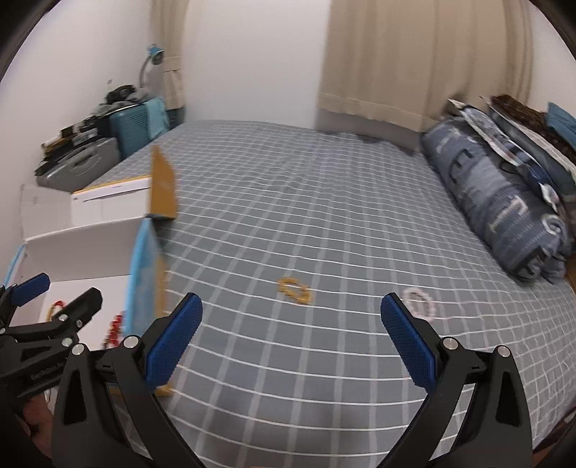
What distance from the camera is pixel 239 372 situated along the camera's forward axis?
23.6 cm

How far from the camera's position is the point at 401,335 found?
84 mm

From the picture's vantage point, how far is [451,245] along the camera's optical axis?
19.64 inches

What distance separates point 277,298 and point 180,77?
1.368 meters

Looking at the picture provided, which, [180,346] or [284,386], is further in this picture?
[284,386]

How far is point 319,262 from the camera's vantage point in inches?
16.28

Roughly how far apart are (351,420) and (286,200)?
524 mm

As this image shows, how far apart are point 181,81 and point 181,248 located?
118.8 cm

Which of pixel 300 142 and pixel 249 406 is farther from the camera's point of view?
pixel 300 142

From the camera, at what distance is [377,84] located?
0.778 m

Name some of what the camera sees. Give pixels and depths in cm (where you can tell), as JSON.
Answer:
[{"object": "bedspread", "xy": [324, 216], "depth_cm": 55.6}, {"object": "pale pink bracelet", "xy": [421, 302]}, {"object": "gold bracelet", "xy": [294, 291]}]

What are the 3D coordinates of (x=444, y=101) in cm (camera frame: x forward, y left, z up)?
(73.9, -72.4, 64.1)

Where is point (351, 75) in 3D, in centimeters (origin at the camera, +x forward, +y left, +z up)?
(81.4, -26.7, 74.1)

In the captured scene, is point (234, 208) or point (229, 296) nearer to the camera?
point (229, 296)

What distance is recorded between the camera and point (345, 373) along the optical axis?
0.245m

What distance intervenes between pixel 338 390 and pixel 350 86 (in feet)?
3.633

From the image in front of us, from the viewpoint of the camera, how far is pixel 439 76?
678mm

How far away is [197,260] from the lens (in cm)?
38.0
